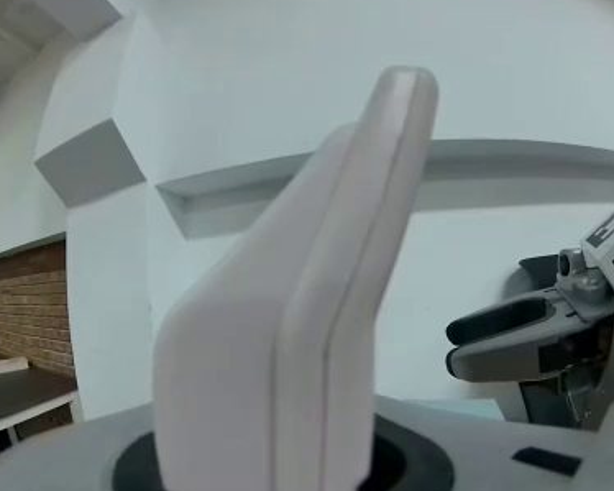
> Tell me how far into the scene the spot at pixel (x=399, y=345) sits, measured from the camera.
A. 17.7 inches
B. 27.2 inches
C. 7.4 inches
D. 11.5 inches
B
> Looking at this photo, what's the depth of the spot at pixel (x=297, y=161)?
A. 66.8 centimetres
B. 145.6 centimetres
A
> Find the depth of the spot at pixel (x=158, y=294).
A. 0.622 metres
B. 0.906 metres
A
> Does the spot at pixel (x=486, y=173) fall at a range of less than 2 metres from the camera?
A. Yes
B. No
A
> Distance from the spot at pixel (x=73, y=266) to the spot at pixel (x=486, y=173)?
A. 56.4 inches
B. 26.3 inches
A
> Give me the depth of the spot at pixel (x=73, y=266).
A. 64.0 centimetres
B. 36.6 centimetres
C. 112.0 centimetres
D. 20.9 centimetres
A
